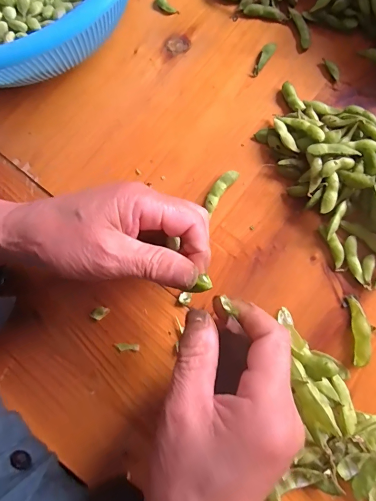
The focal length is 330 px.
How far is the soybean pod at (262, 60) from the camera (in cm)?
32.8
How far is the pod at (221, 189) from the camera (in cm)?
28.9
